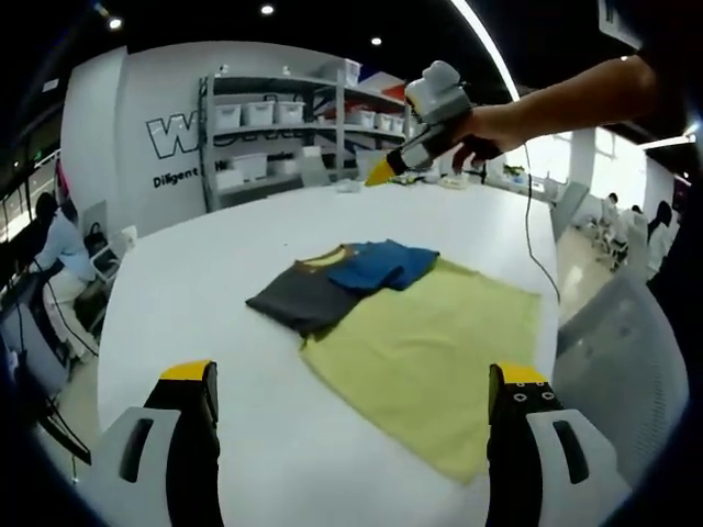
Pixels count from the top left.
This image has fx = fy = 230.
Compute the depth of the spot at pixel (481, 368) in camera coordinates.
The spot at pixel (481, 368) sits about 0.23 m away.
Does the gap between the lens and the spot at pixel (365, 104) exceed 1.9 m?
yes
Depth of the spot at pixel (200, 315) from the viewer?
I'd estimate 0.31 m.
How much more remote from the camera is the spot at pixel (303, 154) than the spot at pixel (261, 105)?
The spot at pixel (303, 154) is farther by 0.61 m.
